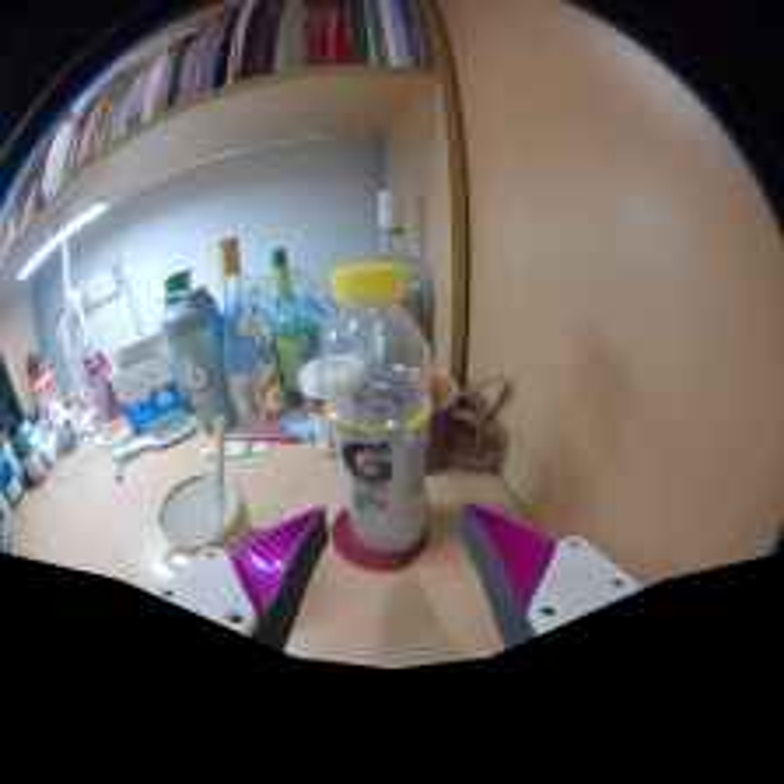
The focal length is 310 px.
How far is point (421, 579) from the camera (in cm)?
23.7
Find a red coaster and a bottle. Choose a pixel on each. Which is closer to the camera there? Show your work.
Red coaster: at (379, 561), depth ≈ 25.1 cm
Bottle: at (379, 421), depth ≈ 17.3 cm
Comparison: 17.3 < 25.1
Closer to the camera: bottle
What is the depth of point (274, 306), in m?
0.408
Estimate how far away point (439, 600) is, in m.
0.216
